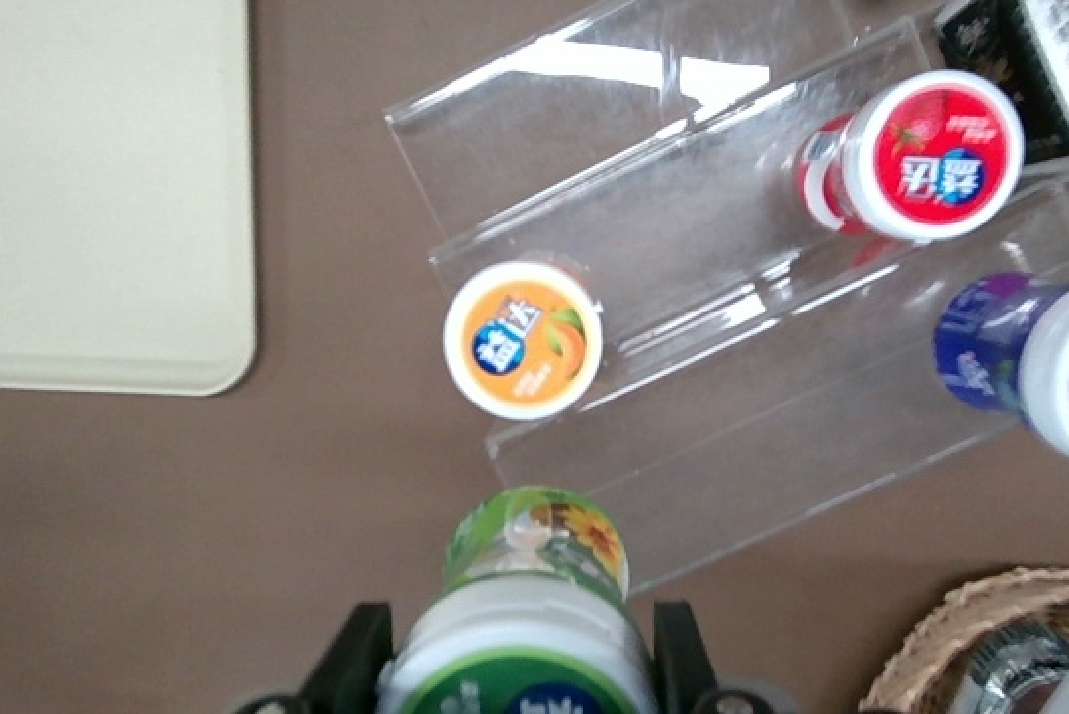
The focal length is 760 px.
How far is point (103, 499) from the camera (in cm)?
45.5
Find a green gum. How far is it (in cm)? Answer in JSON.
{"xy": [520, 701], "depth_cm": 12.9}
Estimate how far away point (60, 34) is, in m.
0.414
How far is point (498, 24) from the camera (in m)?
0.408
